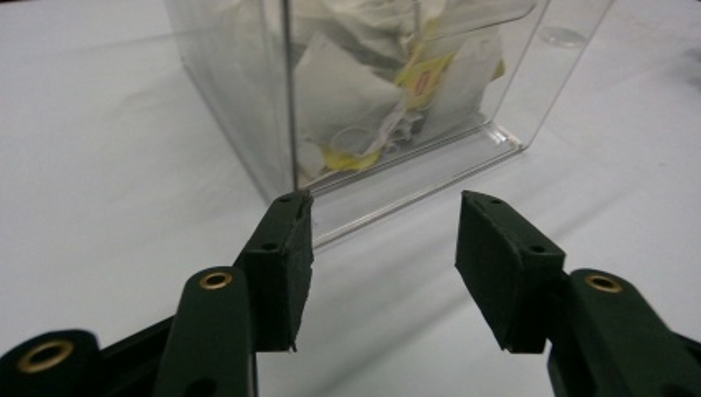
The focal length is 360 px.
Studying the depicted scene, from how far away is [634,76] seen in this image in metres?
0.30

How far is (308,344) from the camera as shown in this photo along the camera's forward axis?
0.449ft

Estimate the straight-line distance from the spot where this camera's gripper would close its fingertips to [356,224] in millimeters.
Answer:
64

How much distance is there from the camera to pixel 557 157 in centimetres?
22.1

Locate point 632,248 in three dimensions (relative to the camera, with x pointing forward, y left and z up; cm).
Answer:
(17.8, -14.1, -2.5)

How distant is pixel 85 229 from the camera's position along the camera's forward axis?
16.3 cm

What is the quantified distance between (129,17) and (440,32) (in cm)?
28.2

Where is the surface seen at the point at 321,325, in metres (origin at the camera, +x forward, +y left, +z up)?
(0.142, 0.012, -0.050)

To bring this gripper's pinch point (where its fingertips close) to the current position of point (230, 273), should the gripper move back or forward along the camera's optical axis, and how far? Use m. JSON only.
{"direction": "back", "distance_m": 0.043}

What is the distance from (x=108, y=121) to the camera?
21.2 cm

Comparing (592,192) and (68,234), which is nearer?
(68,234)

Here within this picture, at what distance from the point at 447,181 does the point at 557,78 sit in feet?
0.55

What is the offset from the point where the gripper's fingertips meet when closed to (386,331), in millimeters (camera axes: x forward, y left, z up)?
(29, -4, -45)

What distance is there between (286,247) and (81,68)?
26.5 cm

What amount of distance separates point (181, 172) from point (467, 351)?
162 mm

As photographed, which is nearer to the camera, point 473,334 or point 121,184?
point 473,334

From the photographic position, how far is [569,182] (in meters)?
0.21

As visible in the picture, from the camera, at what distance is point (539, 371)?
137mm

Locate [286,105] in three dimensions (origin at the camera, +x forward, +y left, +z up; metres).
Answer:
(0.102, 0.018, 0.027)

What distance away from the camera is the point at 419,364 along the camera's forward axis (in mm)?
135

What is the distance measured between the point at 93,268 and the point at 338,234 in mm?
106

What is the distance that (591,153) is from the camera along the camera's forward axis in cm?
22.6

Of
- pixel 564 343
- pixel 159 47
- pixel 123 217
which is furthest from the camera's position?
pixel 159 47

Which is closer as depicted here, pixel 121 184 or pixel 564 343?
pixel 564 343

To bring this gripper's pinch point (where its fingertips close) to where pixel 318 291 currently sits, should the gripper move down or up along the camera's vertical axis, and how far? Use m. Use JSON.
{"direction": "down", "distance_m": 0.032}

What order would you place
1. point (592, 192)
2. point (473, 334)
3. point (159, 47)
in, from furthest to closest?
point (159, 47) → point (592, 192) → point (473, 334)

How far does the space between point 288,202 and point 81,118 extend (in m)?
0.19
